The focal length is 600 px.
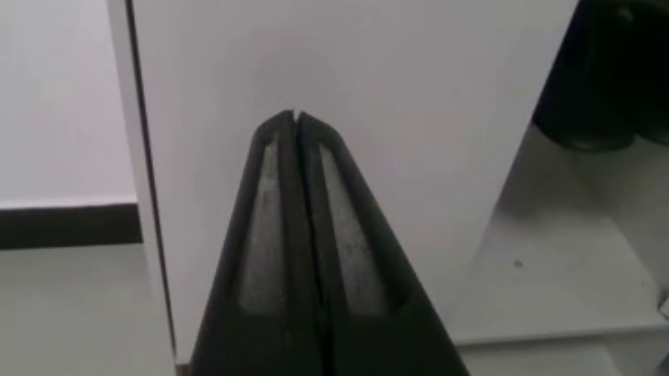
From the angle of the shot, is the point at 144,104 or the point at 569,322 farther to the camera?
the point at 569,322

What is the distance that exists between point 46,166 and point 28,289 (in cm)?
15.7

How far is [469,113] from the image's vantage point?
361mm

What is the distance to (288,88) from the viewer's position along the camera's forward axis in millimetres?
314

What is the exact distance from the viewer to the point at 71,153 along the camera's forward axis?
64.3 cm

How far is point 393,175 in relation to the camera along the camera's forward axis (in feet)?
1.260

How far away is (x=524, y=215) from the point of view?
26.77 inches

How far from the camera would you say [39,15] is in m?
0.524

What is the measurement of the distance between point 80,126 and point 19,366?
273 millimetres

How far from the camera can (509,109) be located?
36.6 cm

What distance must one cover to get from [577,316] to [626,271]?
0.276ft

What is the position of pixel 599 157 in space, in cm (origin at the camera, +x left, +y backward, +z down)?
(-28.7, -70.3, -3.6)

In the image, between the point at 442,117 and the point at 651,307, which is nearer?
the point at 442,117

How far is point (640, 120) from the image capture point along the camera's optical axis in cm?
46.2

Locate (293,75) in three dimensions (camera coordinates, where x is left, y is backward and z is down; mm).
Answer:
(22, -310, -59)

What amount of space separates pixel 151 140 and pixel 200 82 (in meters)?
0.045

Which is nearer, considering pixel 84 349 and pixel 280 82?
pixel 280 82

